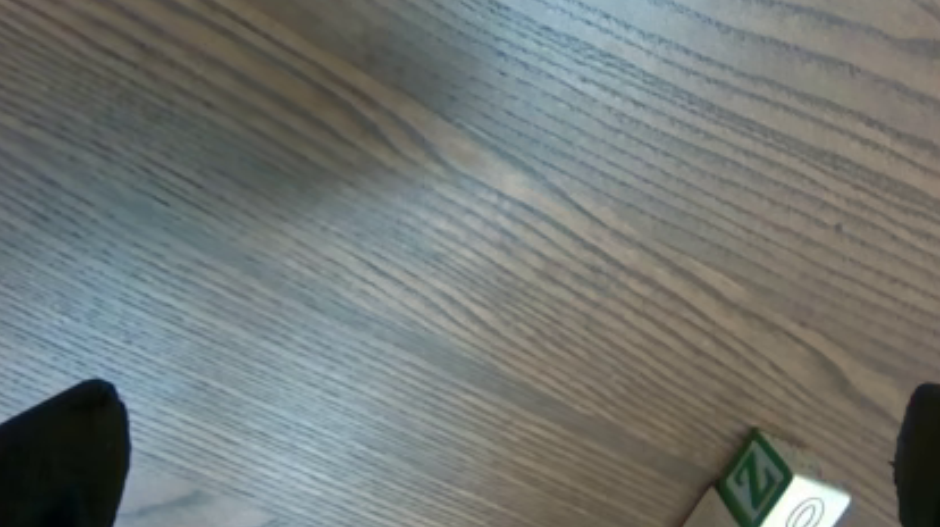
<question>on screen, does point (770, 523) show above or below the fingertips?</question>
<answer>In the image, point (770, 523) is below the fingertips.</answer>
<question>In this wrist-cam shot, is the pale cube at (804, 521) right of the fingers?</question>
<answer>Yes</answer>
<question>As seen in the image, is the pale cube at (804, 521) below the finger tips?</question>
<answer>Yes.</answer>
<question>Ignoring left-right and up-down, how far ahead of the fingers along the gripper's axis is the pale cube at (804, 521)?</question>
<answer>About 12.2 centimeters along the axis.</answer>
